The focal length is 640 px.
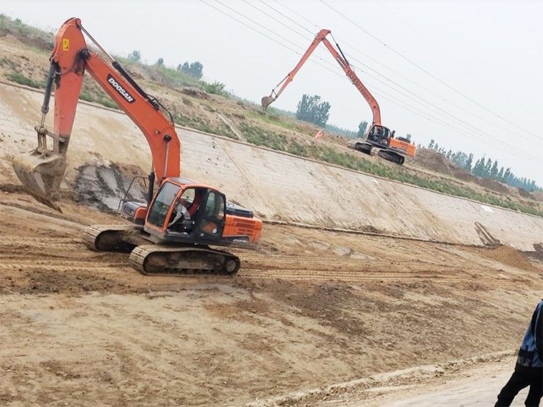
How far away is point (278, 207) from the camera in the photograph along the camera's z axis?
80.7 ft

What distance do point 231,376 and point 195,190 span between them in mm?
5311

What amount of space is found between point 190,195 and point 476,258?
20988mm

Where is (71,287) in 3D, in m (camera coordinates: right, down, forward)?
(-3.50, 1.48, 11.18)

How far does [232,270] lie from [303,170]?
14725mm

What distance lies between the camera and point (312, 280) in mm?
16672

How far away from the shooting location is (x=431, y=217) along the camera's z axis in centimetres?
3550

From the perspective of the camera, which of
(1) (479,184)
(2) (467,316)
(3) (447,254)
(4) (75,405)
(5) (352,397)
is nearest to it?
(4) (75,405)

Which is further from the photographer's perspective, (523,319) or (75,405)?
(523,319)

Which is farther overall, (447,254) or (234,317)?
(447,254)

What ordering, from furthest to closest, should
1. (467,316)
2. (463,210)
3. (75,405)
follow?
(463,210), (467,316), (75,405)

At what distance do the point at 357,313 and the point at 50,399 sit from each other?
27.4 feet

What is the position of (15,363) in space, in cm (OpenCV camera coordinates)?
(-318, 199, 795)

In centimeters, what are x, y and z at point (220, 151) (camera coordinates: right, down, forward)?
(-203, -206, 2533)

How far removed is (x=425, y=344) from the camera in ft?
43.9

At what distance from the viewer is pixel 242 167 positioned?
2545 cm

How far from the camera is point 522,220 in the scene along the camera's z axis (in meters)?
47.5

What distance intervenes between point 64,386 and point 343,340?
5.90 meters

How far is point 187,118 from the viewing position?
96.0 ft

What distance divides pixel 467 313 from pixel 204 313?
8.66m

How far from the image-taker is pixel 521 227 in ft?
150

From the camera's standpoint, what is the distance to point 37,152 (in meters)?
13.0

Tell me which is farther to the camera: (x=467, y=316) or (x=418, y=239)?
(x=418, y=239)
